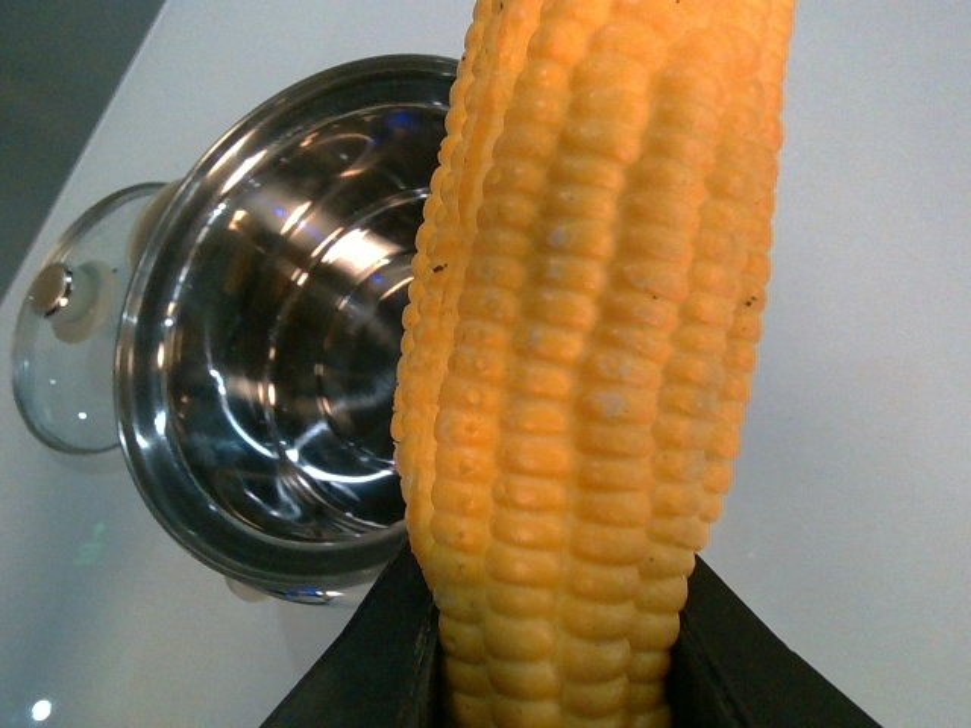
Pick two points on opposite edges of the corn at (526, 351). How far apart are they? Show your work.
Actual span ≈ 4.4 cm
Endpoints: (404, 338), (750, 376)
Apparent span = sqrt((750 - 404)^2 + (376 - 338)^2) = 348 px
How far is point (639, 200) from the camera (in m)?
0.07
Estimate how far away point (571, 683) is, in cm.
6.6
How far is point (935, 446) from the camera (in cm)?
28.0
